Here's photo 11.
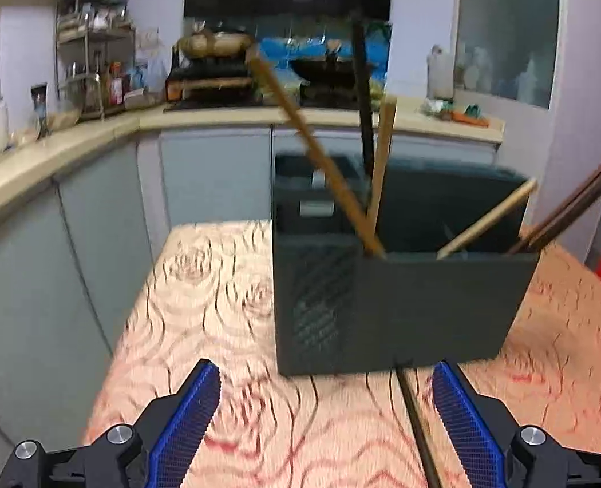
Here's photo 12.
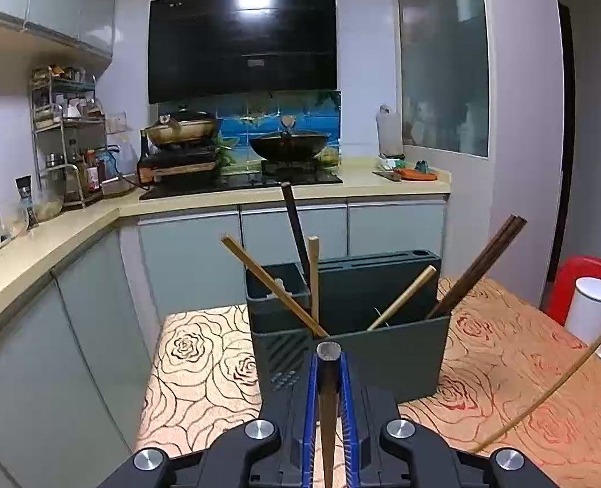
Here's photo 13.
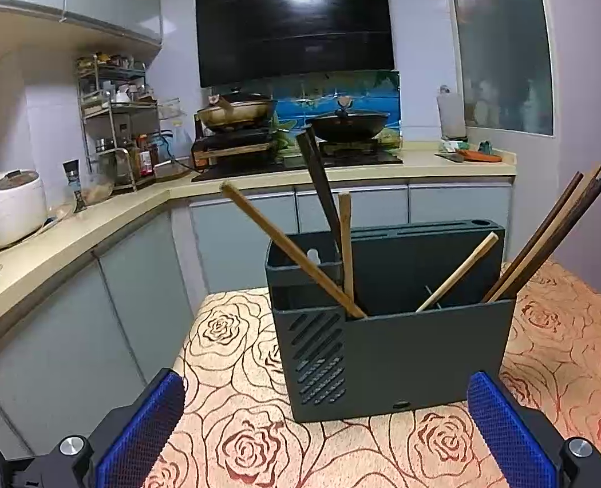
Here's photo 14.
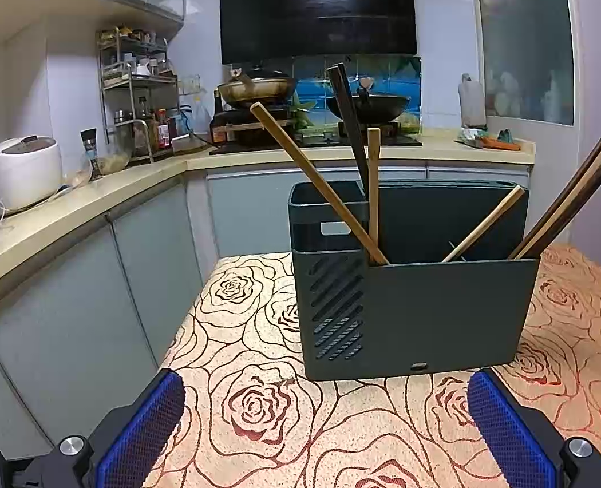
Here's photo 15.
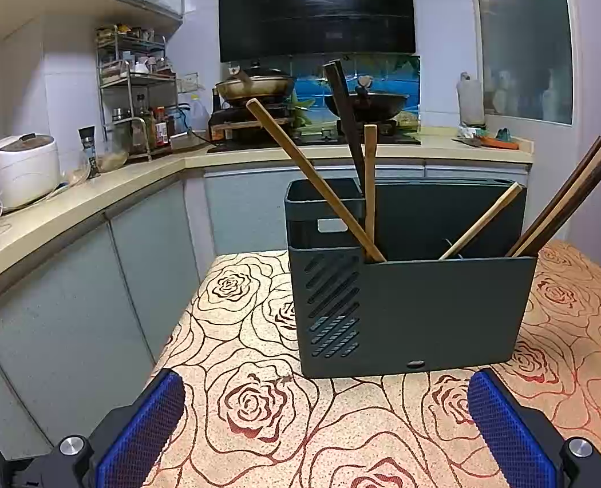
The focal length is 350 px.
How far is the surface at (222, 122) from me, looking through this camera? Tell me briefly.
Close to 1229 mm.
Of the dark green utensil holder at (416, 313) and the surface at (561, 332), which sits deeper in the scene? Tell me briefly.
That's the surface at (561, 332).
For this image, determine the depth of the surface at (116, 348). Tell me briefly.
I'd say 748 mm.
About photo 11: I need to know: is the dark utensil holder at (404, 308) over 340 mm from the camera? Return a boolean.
False
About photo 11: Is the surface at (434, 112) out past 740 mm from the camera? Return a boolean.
True
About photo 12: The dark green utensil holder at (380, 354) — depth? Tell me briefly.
I'd estimate 339 mm.
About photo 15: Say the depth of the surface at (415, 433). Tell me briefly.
Depth: 231 mm.
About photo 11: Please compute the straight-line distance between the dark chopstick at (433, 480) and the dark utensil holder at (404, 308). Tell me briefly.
Somewhere around 125 mm.
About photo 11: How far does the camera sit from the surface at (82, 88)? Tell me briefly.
The camera is 1018 mm from the surface at (82, 88).
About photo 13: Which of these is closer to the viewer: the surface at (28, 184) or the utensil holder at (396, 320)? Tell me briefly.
The utensil holder at (396, 320) is in front.
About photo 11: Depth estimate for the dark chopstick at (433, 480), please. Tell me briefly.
183 mm, roughly.
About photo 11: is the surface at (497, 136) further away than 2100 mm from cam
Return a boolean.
False
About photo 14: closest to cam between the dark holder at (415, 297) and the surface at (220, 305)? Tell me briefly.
I'd say the dark holder at (415, 297).
